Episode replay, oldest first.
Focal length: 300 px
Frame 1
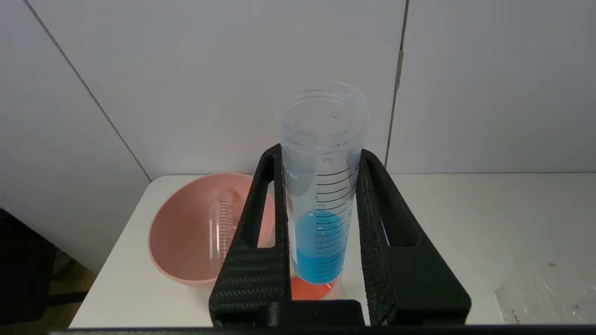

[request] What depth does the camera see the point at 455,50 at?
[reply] Somewhere near 31.7 centimetres.
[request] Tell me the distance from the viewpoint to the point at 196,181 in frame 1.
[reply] It's 39.6 centimetres away.
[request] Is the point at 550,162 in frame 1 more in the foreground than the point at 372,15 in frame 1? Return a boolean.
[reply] false
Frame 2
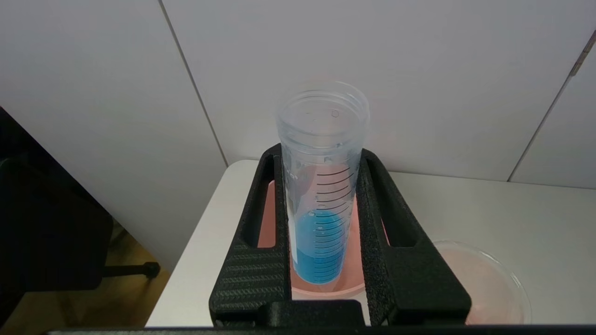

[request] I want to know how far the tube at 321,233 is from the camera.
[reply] About 12.9 centimetres.
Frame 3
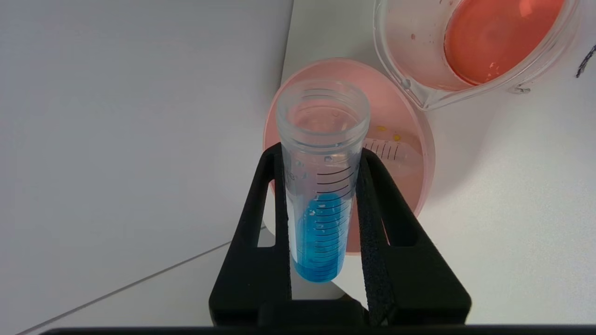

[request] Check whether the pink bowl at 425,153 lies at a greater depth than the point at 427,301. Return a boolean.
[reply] true
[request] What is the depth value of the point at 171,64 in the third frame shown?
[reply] Close to 25.1 centimetres.
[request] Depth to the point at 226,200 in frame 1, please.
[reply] The camera is 40.9 centimetres from the point at 226,200 in frame 1.
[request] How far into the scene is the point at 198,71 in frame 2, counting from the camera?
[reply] The camera is 36.6 centimetres from the point at 198,71 in frame 2.
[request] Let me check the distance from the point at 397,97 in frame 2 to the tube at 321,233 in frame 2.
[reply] ~25.0 centimetres
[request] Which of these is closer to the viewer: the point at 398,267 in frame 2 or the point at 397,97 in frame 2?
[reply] Pretty sure it's the point at 398,267 in frame 2.
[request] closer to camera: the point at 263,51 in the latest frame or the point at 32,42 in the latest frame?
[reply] Going with the point at 32,42 in the latest frame.
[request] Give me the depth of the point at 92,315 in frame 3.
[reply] About 29.3 centimetres from the camera.
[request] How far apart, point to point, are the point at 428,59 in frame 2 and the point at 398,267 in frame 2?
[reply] Just about 27.7 centimetres.
